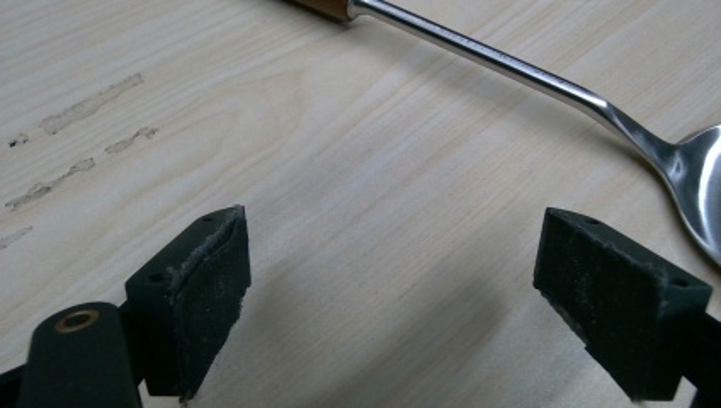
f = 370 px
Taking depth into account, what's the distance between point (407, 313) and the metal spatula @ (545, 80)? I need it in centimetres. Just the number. 9.8
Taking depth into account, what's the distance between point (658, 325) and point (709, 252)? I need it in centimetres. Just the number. 8.7
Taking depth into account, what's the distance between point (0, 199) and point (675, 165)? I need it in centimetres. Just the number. 23.5
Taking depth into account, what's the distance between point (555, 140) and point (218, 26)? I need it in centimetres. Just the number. 14.5
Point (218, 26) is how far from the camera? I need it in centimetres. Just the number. 15.8
